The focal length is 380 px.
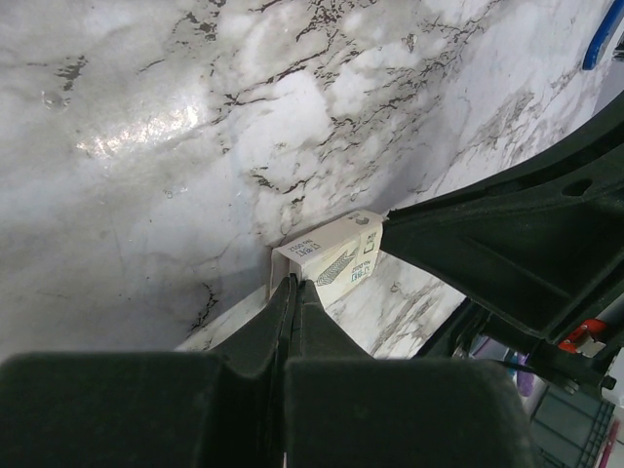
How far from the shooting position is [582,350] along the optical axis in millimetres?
155

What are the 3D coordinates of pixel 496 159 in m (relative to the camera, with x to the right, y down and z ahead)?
(0.147, -0.064, 0.306)

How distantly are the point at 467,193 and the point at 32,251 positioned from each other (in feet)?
0.516

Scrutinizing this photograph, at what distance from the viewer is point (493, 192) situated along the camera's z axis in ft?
0.541

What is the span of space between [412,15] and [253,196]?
101mm

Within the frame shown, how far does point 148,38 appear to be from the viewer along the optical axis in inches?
3.45

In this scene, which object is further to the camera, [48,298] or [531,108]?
[531,108]

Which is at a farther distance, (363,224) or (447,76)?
(447,76)

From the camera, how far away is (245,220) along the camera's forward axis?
13.3 centimetres

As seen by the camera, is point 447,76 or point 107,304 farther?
point 447,76

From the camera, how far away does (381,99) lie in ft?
0.534

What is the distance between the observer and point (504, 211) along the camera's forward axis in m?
0.148

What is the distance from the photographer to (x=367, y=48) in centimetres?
14.3

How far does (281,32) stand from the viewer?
4.45 inches

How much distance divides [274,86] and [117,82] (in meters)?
0.048

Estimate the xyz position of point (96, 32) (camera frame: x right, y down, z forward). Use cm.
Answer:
(-4.6, -4.4, 8.0)

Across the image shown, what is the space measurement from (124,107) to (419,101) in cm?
14.0

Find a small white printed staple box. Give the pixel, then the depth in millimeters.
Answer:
(336,257), 157 millimeters
